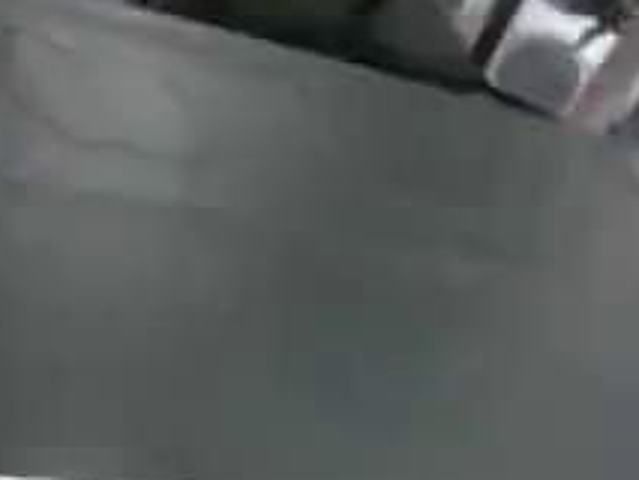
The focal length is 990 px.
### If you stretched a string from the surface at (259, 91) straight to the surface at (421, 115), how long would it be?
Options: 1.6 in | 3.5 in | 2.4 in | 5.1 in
3.5 in

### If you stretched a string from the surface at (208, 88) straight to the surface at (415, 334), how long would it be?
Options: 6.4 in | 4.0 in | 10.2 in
6.4 in

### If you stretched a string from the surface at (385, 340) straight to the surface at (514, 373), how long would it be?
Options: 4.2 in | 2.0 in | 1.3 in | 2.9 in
2.0 in

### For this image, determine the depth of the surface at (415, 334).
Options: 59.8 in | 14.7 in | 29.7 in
14.7 in

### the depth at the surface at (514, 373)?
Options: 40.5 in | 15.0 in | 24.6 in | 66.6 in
15.0 in

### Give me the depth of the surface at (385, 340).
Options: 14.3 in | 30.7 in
14.3 in

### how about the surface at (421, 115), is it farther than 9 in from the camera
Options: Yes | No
Yes

